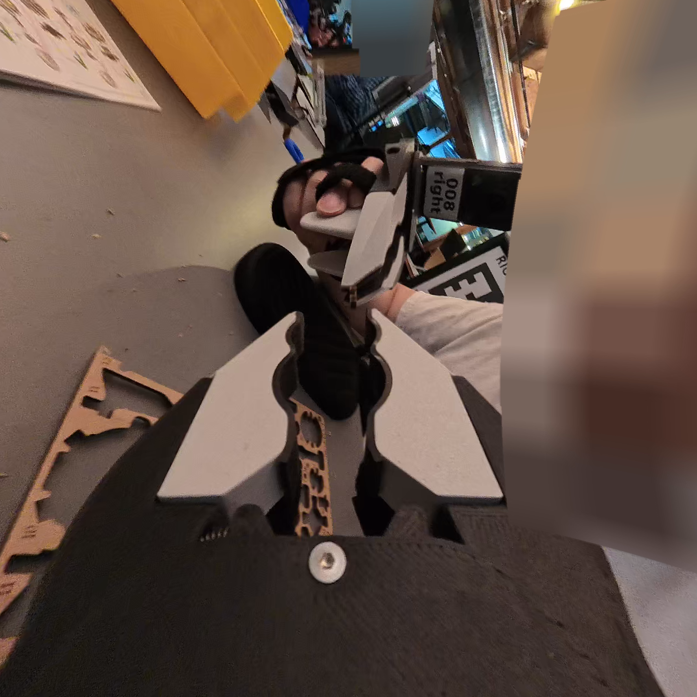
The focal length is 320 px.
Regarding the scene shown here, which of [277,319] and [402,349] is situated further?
[277,319]

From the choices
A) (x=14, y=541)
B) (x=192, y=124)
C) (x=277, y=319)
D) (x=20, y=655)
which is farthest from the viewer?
(x=192, y=124)

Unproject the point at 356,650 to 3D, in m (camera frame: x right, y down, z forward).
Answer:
(0.001, 0.040, 0.043)

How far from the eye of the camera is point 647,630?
21.3 centimetres

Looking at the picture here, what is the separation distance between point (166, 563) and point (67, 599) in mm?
16

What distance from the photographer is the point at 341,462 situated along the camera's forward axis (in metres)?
0.289

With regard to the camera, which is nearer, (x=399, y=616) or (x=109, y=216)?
(x=399, y=616)

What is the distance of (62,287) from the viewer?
0.431 ft

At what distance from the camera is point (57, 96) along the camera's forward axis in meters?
0.165

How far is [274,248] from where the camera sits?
0.299 metres

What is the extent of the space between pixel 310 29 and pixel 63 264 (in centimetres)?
230.3

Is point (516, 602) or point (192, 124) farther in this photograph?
point (192, 124)

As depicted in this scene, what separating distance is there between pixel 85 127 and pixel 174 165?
66 mm

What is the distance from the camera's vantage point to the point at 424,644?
0.043m

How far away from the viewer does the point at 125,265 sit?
164 mm

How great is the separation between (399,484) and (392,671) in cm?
3.1

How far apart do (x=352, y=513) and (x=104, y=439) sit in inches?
8.11

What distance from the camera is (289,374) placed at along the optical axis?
0.104 meters

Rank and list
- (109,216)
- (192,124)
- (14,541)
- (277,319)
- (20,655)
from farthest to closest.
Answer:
1. (192,124)
2. (277,319)
3. (109,216)
4. (14,541)
5. (20,655)

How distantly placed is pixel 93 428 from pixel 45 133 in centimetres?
15.3

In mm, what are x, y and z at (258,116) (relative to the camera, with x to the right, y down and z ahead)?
(-141, -356, 473)

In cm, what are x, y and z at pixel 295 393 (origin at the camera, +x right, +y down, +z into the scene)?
(-4.5, 3.7, 26.5)

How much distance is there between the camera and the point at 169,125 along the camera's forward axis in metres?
0.251
